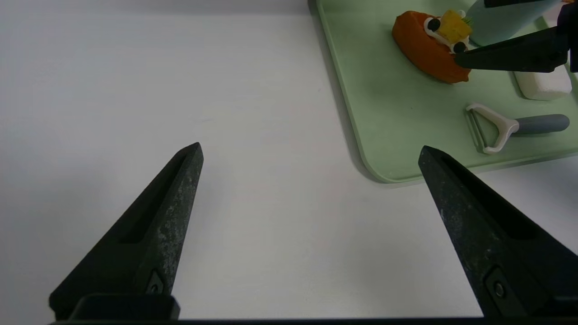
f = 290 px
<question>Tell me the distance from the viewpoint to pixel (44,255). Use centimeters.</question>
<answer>21 cm</answer>
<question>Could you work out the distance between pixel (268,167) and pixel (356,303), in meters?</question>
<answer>0.14 m</answer>
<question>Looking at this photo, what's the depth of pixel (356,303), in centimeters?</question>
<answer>26 cm</answer>
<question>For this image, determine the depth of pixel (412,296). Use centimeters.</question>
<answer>27 cm</answer>
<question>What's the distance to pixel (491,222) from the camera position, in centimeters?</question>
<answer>8 cm</answer>
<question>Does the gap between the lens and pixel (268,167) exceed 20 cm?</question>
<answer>Yep</answer>
